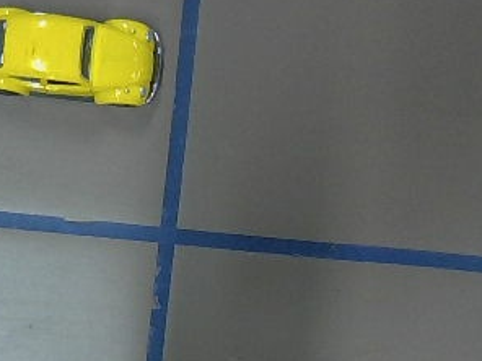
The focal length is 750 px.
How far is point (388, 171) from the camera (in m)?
0.460
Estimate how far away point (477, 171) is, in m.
0.461
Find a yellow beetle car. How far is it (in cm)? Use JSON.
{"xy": [20, 52], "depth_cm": 42.2}
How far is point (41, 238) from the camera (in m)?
0.464
